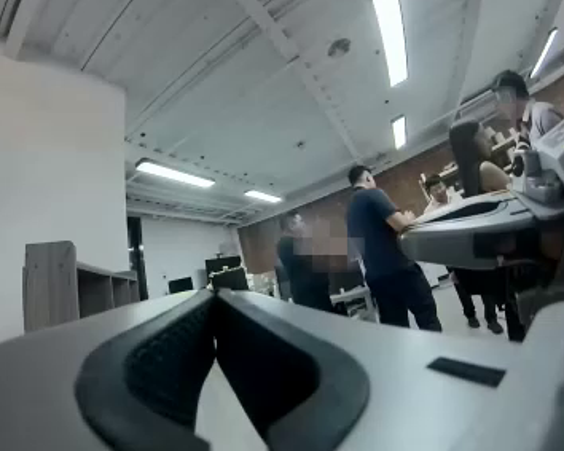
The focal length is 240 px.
From the camera's viewpoint, the closer of the point at (58, 141) and the shelf at pixel (69, 284) is the shelf at pixel (69, 284).
Of the point at (394, 80) and the point at (51, 43), the one with the larger depth is the point at (394, 80).
Looking at the point at (191, 161) and the point at (290, 82), the one further back is the point at (191, 161).
Out of the point at (66, 50) and the point at (349, 327), the one further from the camera is the point at (66, 50).
Between the shelf at pixel (69, 284) and the point at (349, 327), the distance is 0.568 metres.
Taking depth into account, the point at (51, 43) and the point at (58, 141) are 0.790 metres apart.
The distance of the point at (191, 161) from the point at (290, 82) is about 1.742 metres.
